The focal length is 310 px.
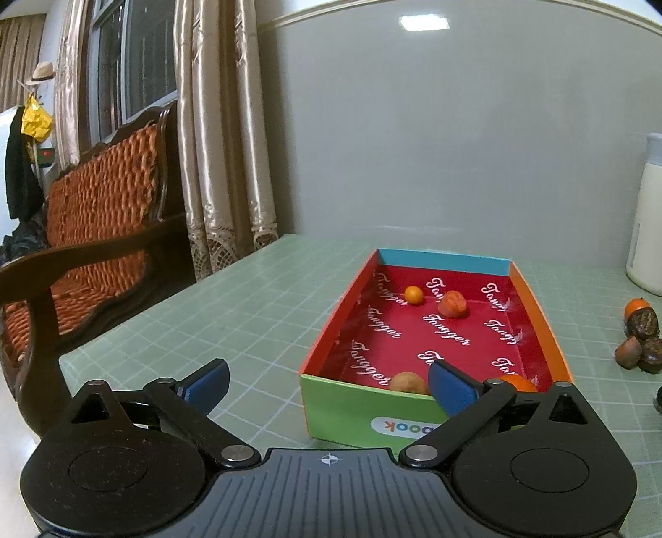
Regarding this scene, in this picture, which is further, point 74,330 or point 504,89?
point 74,330

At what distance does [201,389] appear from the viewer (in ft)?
0.32

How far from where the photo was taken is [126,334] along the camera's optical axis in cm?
30.9

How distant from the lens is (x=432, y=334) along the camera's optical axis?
28.9 cm

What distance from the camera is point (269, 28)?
588 mm

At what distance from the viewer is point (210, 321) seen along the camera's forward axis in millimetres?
338

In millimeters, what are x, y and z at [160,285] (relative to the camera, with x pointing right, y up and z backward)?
(-430, -38, -709)

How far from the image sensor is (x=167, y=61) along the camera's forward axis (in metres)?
1.05

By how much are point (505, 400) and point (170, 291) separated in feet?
2.58

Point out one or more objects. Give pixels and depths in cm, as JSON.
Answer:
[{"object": "coloured box", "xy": [347, 410], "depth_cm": 16.1}, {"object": "small orange fruit", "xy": [413, 294], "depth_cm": 34.2}, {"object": "reddish fruit", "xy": [453, 304], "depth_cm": 30.7}, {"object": "tan fruit", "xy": [408, 383], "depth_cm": 19.5}]

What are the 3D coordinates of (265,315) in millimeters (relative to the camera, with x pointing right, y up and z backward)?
(-74, -52, -349)

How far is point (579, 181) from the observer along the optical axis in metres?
0.42

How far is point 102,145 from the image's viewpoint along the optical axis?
3.115 ft

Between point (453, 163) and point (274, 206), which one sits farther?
point (274, 206)

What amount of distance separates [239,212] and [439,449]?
700 millimetres

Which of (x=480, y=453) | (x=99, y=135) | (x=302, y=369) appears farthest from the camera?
(x=99, y=135)

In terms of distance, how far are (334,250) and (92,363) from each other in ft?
1.38

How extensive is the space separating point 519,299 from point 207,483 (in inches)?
12.07
